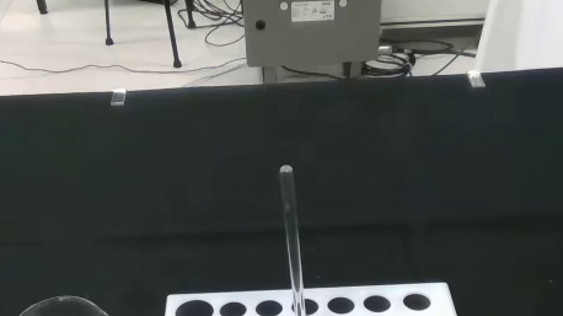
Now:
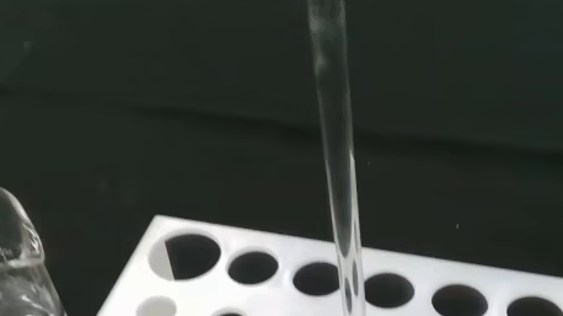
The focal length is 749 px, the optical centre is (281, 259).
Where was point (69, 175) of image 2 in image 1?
[61, 292]
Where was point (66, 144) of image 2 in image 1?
[50, 273]
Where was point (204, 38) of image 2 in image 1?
[117, 186]
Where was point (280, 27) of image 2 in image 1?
[168, 171]
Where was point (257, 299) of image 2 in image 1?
out of view
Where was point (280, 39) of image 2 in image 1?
[171, 180]
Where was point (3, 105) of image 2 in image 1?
out of view
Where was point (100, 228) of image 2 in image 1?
out of view
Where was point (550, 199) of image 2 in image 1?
[365, 252]
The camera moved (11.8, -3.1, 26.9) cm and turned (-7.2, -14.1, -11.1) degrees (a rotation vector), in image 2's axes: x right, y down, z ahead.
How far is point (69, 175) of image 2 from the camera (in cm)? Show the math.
Match in image 1: (61, 292)
Lens distortion: small
Without the rotation = (61, 292) rotated by (7.2, 14.1, 11.1) degrees = (257, 174)
Shift in x = 257 − 69 = 188 px
Pixels from centre = 257 − 281 = -24 px
Depth = (focal length × move right − pixels from centre × move ahead) ÷ shift = (749 × 11.8 − (-24) × 26.9) ÷ 188 = (8838.2 − (-645.6)) ÷ 188 = 9483.8 ÷ 188 = 50.4 cm
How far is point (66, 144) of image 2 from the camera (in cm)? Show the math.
Match in image 1: (50, 273)
Lens distortion: small
Without the rotation = (50, 273) rotated by (7.2, 14.1, 11.1) degrees = (250, 154)
Shift in x = 250 − 66 = 184 px
Pixels from centre = 250 − 281 = -31 px
Depth = (focal length × move right − pixels from centre × move ahead) ÷ shift = (749 × 11.8 − (-31) × 26.9) ÷ 184 = (8838.2 − (-833.9)) ÷ 184 = 9672.1 ÷ 184 = 52.6 cm
